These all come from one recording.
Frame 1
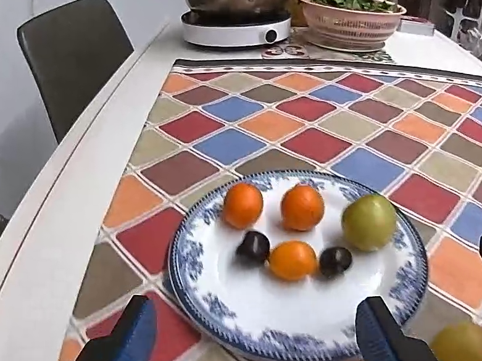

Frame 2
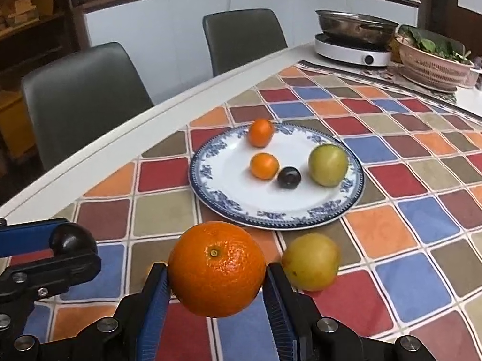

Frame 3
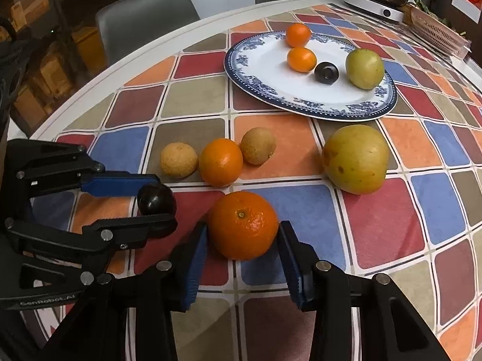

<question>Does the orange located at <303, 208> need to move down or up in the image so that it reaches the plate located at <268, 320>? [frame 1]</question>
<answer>down</answer>
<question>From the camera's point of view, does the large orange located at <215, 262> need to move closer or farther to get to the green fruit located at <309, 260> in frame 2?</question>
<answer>farther</answer>
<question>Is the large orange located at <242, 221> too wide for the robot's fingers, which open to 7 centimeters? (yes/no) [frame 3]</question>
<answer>no</answer>
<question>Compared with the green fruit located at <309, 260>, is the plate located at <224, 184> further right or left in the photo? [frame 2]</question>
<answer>left</answer>
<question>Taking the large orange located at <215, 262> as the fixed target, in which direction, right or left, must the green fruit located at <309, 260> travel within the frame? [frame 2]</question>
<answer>left</answer>
